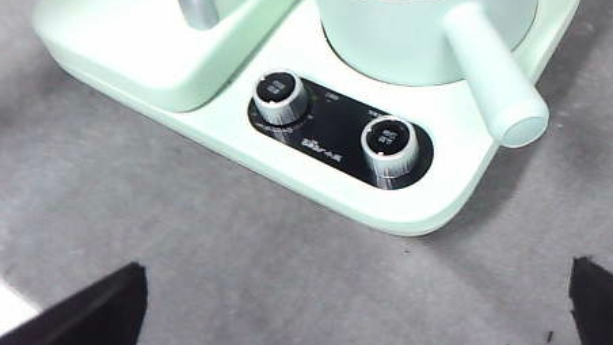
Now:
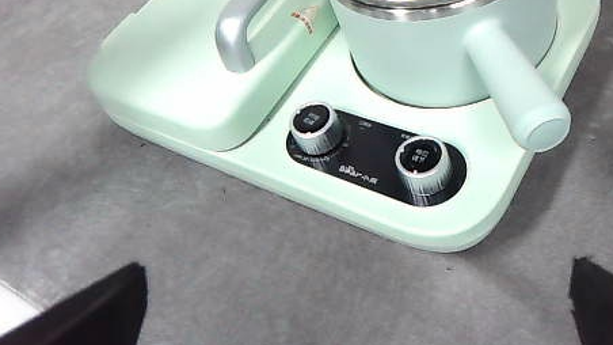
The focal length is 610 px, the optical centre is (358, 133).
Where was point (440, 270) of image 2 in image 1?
[397, 253]
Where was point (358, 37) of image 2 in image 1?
[330, 7]
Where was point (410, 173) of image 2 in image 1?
[375, 154]
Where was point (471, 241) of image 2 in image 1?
[432, 227]
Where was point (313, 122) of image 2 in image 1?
[278, 91]
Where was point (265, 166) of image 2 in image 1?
[223, 132]
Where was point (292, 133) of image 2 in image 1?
[254, 101]
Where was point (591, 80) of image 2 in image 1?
[565, 66]
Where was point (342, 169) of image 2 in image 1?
[305, 142]
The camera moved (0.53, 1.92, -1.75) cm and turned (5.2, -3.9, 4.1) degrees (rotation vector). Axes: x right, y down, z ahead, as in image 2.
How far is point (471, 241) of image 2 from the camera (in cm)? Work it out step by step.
Match in image 1: (432, 227)
Lens distortion: small
Corrected for the turn = (432, 227) rotated by (-5.2, 3.9, -4.1) degrees = (485, 279)
Disparity in y = 279 - 241 = 38 px
Pixels from centre = 279 - 133 = 146 px
Depth = (focal length * move down - pixels from centre * move ahead) / disparity = (610 * 1.92 - 146 * (-1.75)) / 38 = (1171.2 - (-255.5)) / 38 = 1426.7 / 38 = 37.5 cm
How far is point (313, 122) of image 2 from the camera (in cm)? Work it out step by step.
Match in image 1: (278, 91)
Lens distortion: small
Corrected for the turn = (278, 91) rotated by (-5.2, 3.9, -4.1) degrees = (319, 151)
Disparity in y = 151 - 122 = 29 px
Pixels from centre = 151 - 133 = 18 px
Depth = (focal length * move down - pixels from centre * move ahead) / disparity = (610 * 1.92 - 18 * (-1.75)) / 29 = (1171.2 - (-31.5)) / 29 = 1202.7 / 29 = 41.5 cm
